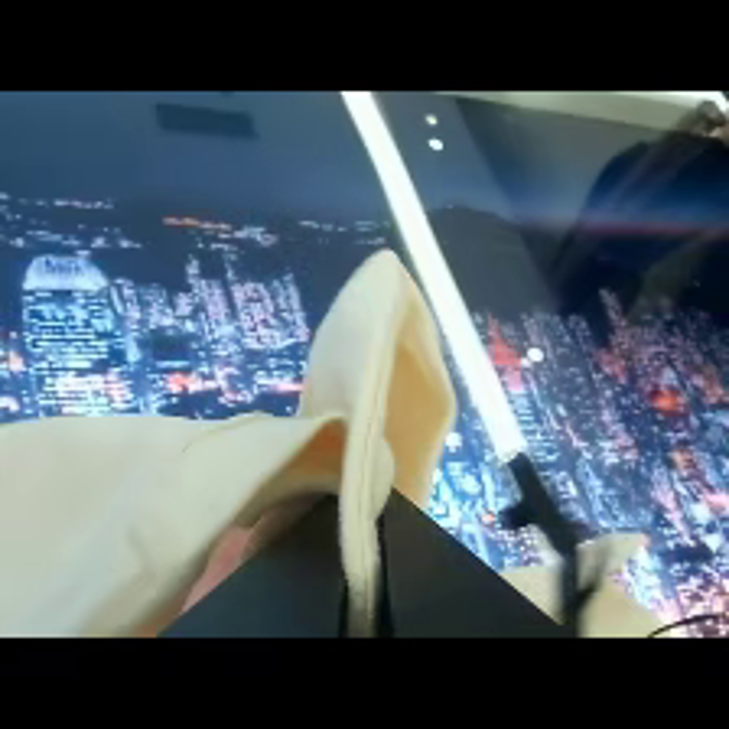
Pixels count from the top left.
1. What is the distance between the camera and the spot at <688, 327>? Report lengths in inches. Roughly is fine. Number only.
31
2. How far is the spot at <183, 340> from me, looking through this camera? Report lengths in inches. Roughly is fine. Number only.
22
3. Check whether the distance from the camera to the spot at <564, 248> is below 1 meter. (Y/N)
Y
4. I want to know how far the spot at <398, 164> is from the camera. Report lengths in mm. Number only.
759
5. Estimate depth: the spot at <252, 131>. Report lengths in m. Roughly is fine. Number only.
0.71
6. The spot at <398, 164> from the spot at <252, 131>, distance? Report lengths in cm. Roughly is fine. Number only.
15
